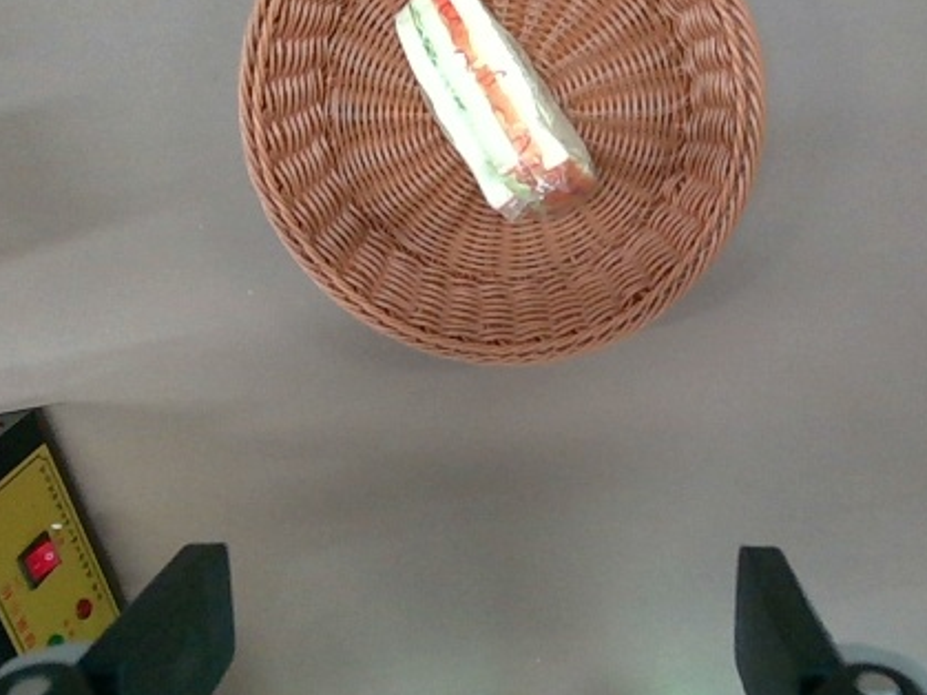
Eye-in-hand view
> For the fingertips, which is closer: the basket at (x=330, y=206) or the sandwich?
sandwich
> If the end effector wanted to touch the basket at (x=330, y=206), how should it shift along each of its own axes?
left 0.122 m, up 0.038 m, forward 0.371 m
